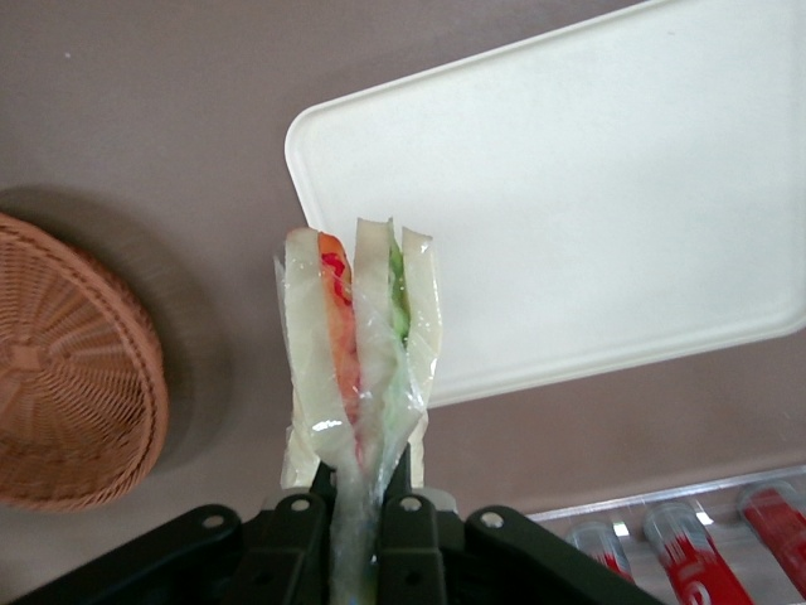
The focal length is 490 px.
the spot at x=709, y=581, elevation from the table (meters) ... 0.090
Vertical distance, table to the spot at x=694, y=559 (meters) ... 0.069
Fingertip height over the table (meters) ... 0.256
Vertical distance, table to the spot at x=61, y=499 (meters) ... 0.048
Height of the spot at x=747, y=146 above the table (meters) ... 0.000
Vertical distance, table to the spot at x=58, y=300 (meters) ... 0.018
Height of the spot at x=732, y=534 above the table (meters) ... 0.025
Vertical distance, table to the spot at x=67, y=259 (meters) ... 0.058
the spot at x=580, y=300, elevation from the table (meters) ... 0.000
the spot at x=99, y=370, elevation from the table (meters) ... 0.018
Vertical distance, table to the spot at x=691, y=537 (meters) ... 0.046
